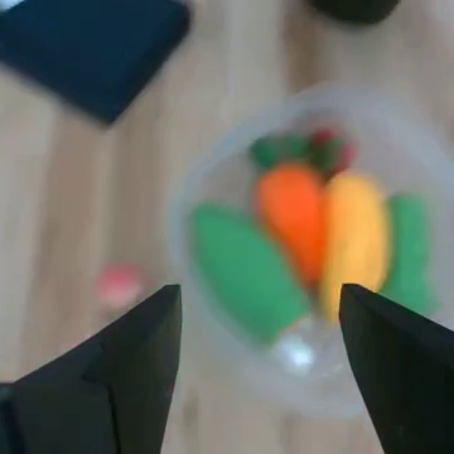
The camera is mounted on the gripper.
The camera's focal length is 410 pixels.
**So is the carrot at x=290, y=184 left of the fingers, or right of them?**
right

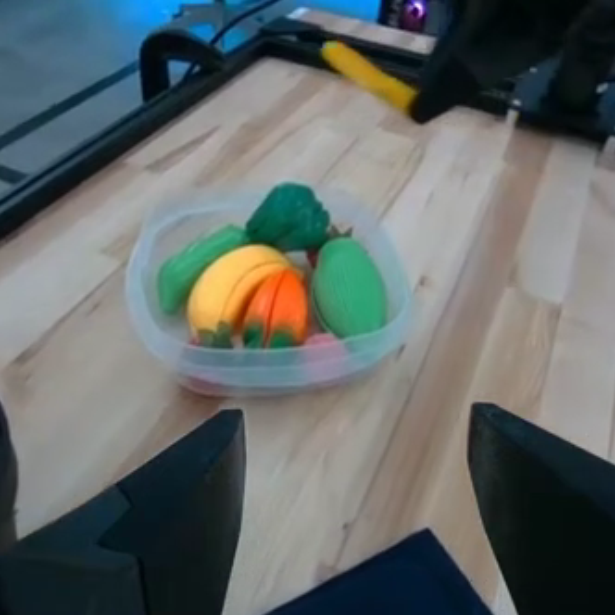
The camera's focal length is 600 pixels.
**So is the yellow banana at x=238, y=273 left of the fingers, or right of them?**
left

